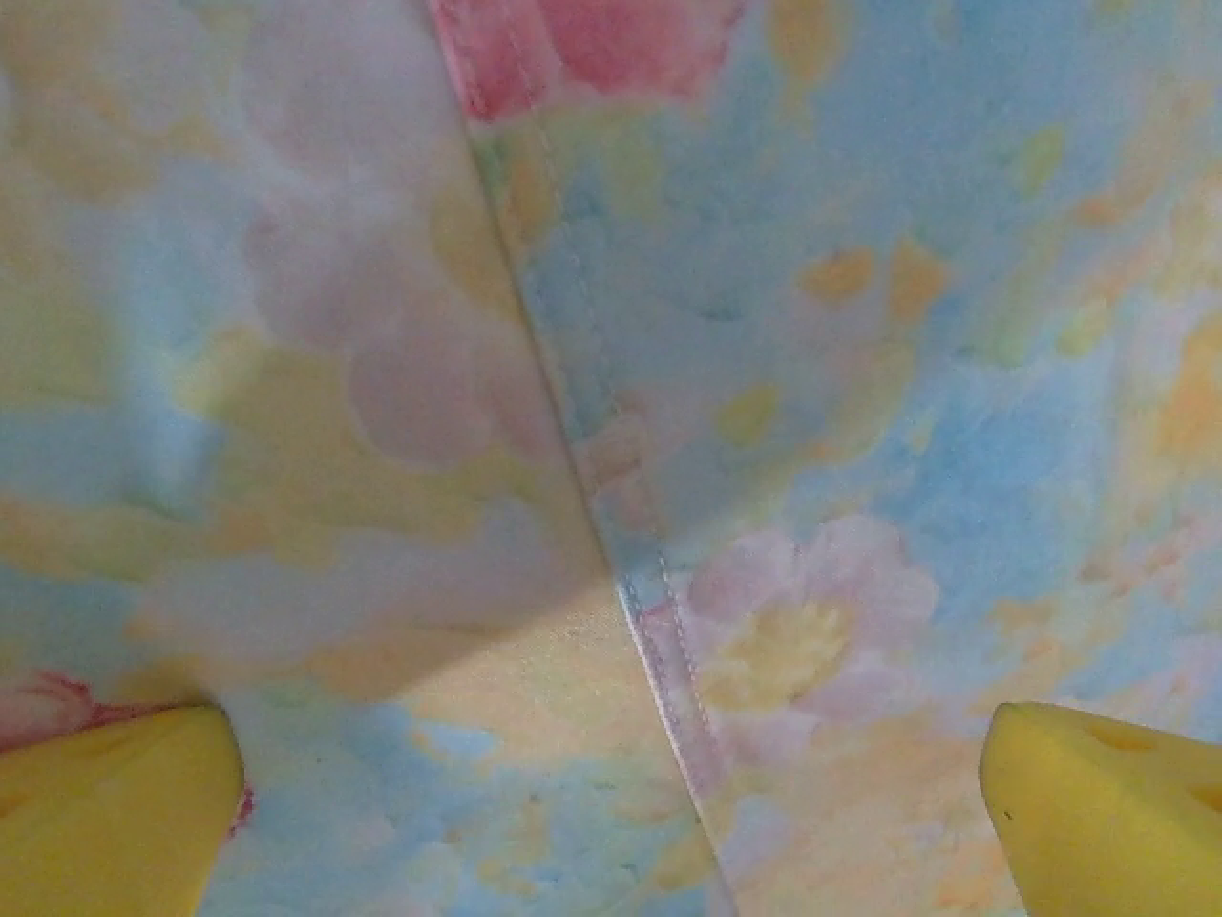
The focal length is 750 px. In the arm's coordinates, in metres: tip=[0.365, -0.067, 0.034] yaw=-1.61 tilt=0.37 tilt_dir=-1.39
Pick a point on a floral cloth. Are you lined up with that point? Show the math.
Floral cloth: pixel (863, 272)
Where the gripper would land: (572, 682)
Error right in the picture ≈ 0.038 m
Error up in the picture ≈ 0.054 m
Picture right, in the arm's axes = (cos(yaw), sin(yaw)) = (cos(-1.61), sin(-1.61)) = (-0.039, -0.999)
Picture up, in the arm's axes = (-sin(yaw), cos(yaw)) = (0.999, -0.039)
Move = error right · picture right + error up · picture up = 0.038 · (-0.039, -0.999) + 0.054 · (0.999, -0.039) = (0.052, -0.040) m
Target = tip + move = (0.365, -0.067) + (0.052, -0.040) = (0.417, -0.107) m
Distance to move = √(0.052² + (-0.040)²) = 0.066 m
Lined up (within 0.02 m)? 0.066 ≥ 0.02, so no
